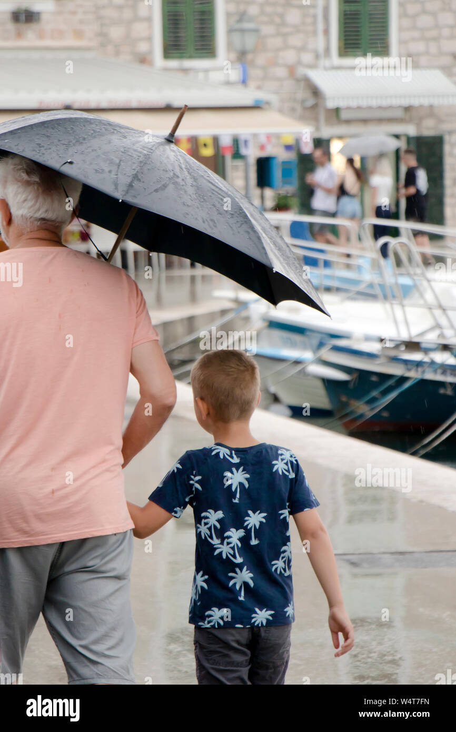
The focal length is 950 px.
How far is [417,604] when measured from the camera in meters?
3.46

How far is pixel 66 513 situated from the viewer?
1.97 metres

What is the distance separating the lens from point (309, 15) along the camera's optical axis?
2091 centimetres

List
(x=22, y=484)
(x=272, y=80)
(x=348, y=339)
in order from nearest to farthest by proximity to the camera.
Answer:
1. (x=22, y=484)
2. (x=348, y=339)
3. (x=272, y=80)

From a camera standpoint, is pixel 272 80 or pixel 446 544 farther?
pixel 272 80

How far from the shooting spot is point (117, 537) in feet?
6.70

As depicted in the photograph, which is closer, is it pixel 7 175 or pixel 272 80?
pixel 7 175

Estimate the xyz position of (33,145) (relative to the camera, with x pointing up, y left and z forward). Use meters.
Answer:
(0.49, 0.43, 2.08)

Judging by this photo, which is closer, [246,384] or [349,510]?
[246,384]

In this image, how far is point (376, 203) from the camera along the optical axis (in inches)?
696

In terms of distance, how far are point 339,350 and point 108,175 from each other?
6884 millimetres

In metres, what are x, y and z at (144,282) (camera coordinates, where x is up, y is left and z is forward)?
(1.29, 1.29, 14.50)

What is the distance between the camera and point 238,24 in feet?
59.4

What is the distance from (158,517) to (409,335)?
5.93 meters

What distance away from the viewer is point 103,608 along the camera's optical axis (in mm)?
2012

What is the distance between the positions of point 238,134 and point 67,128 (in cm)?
837

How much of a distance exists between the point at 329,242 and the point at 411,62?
8932 mm

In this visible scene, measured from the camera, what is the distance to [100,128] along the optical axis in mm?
2258

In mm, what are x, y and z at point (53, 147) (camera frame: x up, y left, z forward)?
(485, 387, 2096)

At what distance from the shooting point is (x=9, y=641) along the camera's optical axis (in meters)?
2.08

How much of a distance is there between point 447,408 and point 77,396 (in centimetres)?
655

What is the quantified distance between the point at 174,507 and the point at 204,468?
0.40 feet

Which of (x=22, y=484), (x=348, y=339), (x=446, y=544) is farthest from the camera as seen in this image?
(x=348, y=339)
